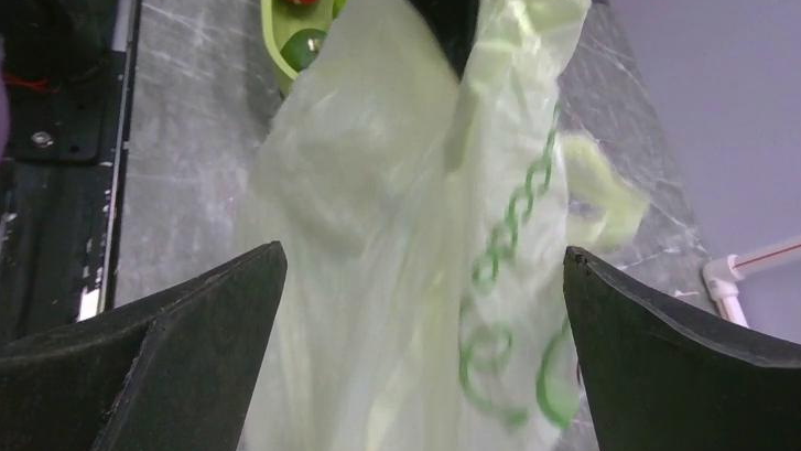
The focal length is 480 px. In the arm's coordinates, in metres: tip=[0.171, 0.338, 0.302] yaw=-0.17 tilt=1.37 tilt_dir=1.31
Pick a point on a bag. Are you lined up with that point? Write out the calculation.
Bag: at (376, 213)
Spot straight below the gripper: (284, 372)
Gap right in the picture: about -0.008 m, ignoring height (the point only appears right of the landing spot because of the viewpoint)
Gap up in the picture: about 0.026 m
Picture right, in the arm's axes = (cos(yaw), sin(yaw)) = (cos(-0.17), sin(-0.17)) = (0.986, -0.169)
Picture up, in the arm's axes = (-sin(yaw), cos(yaw)) = (0.169, 0.986)
Move = gap right * picture right + gap up * picture up = -0.008 * (0.986, -0.169) + 0.026 * (0.169, 0.986) = (-0.003, 0.027) m
New position = tip + move = (0.171, 0.338) + (-0.003, 0.027) = (0.168, 0.365) m
Length of the move = sqrt((-0.003)^2 + 0.027^2) = 0.027 m
Lined up (within 0.02 m)? 0.027 >= 0.02, so no
